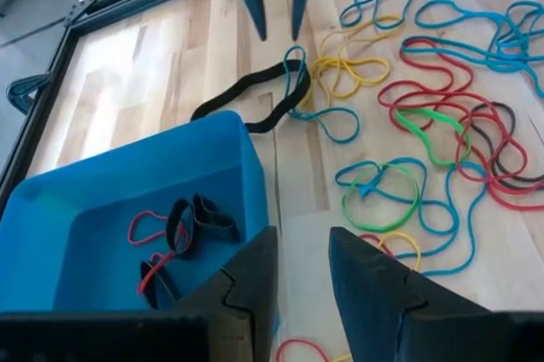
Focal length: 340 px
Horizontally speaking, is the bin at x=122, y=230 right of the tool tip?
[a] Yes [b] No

[b] No

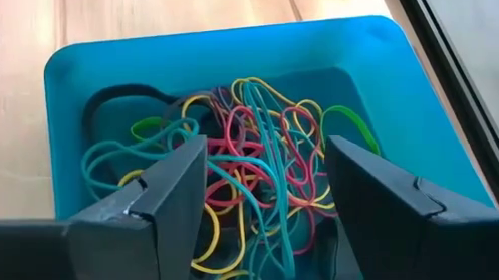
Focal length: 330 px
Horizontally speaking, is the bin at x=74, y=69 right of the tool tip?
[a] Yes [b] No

[b] No

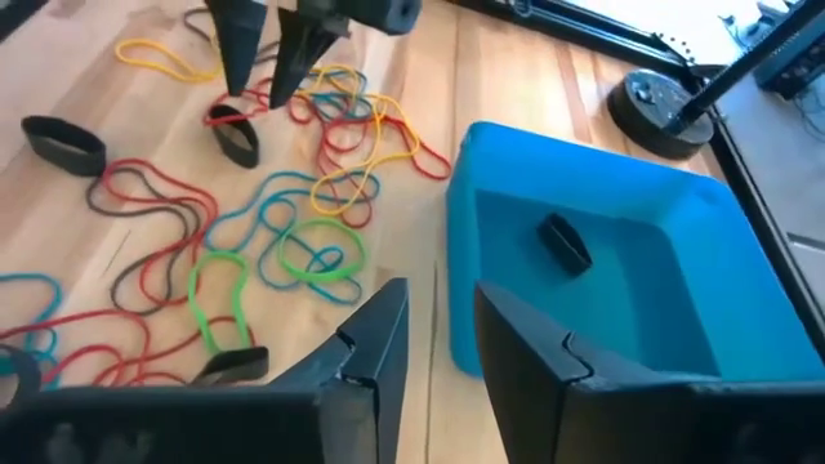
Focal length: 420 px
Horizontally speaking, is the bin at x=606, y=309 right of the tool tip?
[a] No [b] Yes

[b] Yes

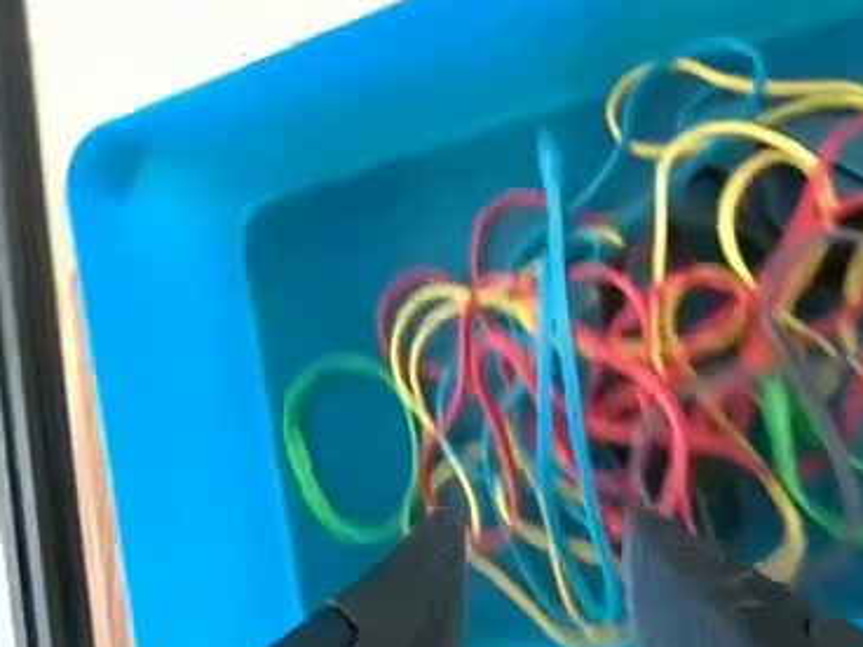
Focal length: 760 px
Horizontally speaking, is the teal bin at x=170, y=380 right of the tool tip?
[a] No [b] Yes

[a] No

